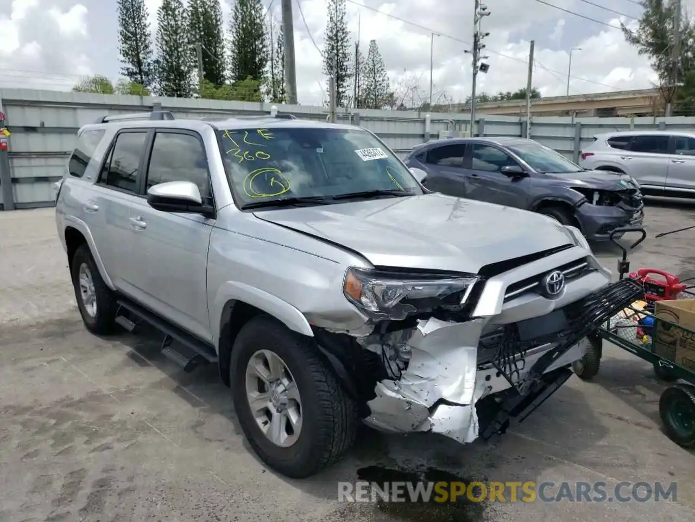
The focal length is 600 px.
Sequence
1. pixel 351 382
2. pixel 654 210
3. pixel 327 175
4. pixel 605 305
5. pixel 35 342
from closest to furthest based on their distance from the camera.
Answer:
pixel 351 382 → pixel 605 305 → pixel 327 175 → pixel 35 342 → pixel 654 210

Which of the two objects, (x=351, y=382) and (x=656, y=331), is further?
(x=656, y=331)

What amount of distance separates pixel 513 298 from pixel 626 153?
1321 centimetres

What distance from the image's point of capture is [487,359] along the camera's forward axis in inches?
113

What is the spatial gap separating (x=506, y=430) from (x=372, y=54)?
47513 mm

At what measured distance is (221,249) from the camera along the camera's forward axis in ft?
11.0

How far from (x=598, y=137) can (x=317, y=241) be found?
46.5 feet

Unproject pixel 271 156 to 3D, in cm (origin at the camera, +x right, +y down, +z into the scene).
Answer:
(-49, -67, 385)

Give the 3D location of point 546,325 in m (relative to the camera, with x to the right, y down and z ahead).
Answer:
(1.04, 0.34, 3.13)

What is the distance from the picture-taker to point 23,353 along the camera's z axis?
510cm

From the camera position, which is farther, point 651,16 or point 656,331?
point 651,16

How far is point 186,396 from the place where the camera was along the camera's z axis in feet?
13.9

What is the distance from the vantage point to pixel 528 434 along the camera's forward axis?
144 inches

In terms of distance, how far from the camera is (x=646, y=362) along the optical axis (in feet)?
16.0

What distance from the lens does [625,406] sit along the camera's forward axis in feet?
13.2

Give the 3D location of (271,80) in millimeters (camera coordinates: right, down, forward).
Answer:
(-5571, -13238, 44062)

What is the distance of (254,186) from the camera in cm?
361

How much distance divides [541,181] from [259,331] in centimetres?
694

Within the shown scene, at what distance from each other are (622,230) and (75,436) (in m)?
4.64

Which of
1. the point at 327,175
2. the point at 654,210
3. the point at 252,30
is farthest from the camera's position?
the point at 252,30

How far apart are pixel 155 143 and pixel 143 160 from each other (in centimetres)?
18

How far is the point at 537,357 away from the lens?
122 inches

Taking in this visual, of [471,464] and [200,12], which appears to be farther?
[200,12]
